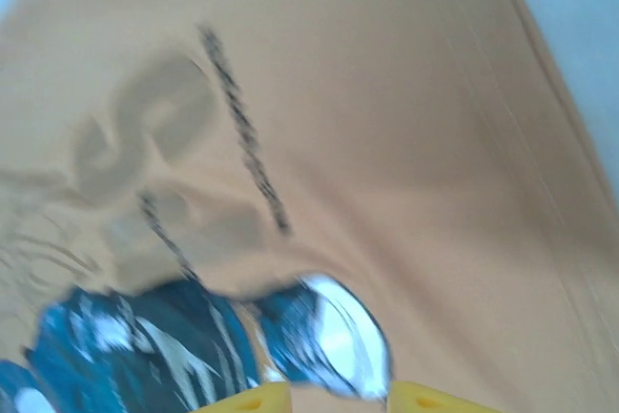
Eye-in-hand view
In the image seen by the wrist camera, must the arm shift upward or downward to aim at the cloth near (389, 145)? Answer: Up
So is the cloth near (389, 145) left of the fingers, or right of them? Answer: Right
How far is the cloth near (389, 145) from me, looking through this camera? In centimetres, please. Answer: 13cm
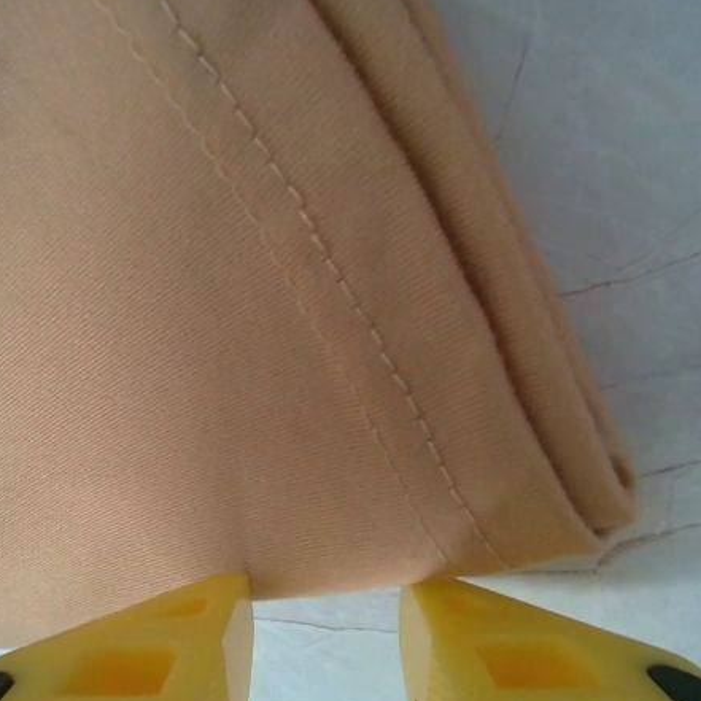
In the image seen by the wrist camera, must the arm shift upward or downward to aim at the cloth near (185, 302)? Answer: Up
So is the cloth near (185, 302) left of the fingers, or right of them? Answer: Left
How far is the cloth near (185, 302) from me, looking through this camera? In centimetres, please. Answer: 8cm
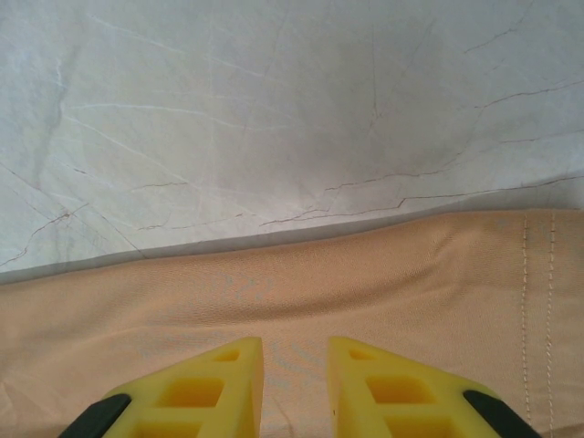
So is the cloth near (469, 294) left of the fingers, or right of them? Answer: Right
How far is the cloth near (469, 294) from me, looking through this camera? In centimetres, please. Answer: 12cm
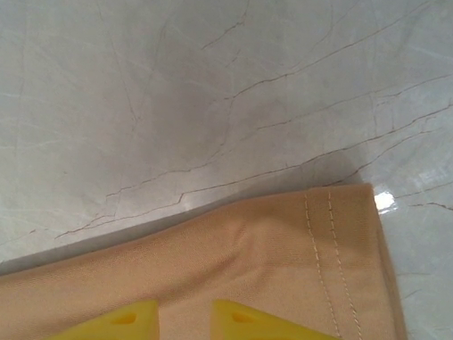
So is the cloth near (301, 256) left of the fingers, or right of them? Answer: Right
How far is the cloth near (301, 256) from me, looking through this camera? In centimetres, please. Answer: 11cm
